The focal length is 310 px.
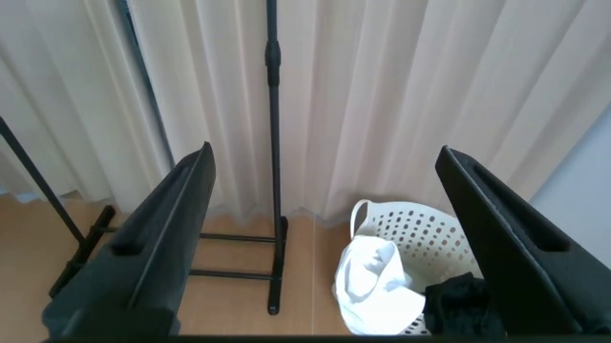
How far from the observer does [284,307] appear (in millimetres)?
1094

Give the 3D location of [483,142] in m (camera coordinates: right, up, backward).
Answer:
(0.611, 0.097, -1.058)

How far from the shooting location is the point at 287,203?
132.2cm

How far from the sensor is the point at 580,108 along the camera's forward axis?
3.111 ft

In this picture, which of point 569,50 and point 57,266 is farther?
point 57,266

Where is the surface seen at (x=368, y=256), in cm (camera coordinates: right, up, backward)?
(17.5, -23.9, -86.0)

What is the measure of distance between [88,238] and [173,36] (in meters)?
0.88

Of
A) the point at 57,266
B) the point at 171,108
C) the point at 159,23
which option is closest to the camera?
the point at 159,23

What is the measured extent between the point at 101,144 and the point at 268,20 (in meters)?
0.83

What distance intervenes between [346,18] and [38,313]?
134.2cm

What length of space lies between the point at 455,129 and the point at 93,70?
1150 mm

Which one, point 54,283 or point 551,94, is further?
point 54,283

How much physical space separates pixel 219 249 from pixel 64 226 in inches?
26.35

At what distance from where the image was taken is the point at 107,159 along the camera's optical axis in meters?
1.12

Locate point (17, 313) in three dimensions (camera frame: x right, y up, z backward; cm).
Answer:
(-95.3, -47.5, -101.0)

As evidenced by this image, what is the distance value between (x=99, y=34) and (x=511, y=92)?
3.871 feet

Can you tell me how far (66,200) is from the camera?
1374mm

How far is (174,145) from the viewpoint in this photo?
1050 mm

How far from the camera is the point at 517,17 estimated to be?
76.7 cm

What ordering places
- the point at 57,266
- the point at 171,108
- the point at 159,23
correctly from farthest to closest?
the point at 57,266 > the point at 171,108 > the point at 159,23

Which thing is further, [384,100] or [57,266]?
[57,266]

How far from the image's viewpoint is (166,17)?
80.8 cm

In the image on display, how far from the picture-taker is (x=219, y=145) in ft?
3.55
